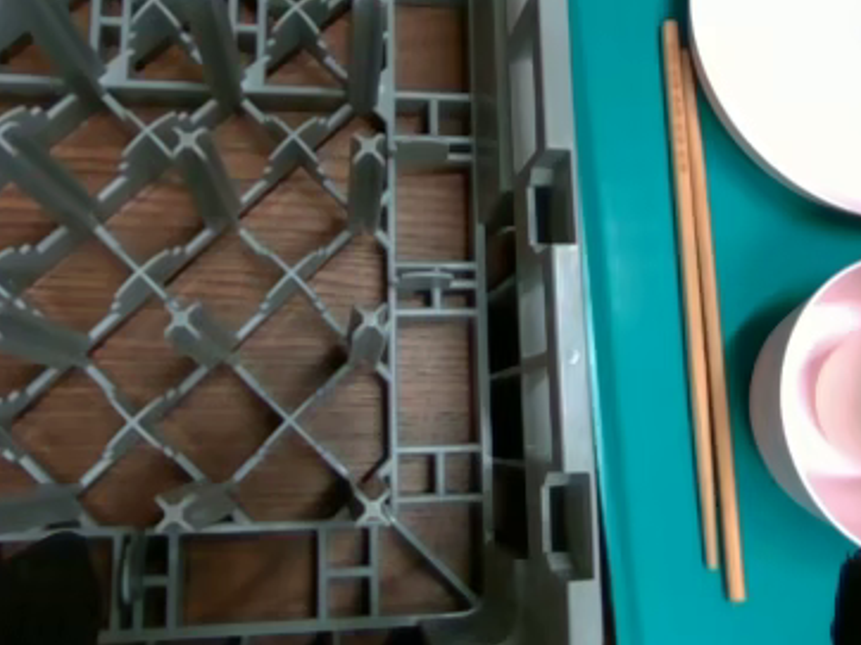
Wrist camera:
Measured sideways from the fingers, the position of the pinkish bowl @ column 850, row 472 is 6 in right.
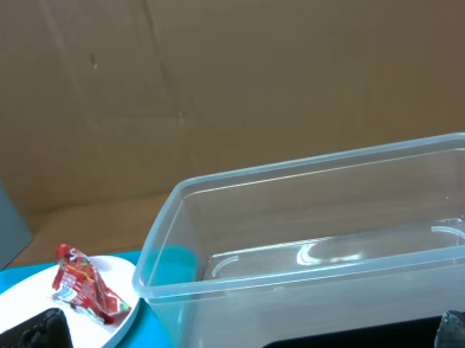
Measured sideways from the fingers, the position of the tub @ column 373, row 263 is 3 in right.
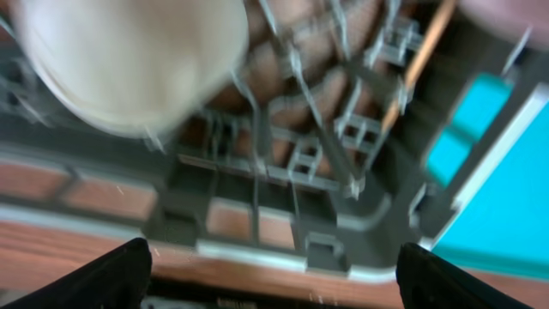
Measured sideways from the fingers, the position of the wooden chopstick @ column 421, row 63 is 4 in right.
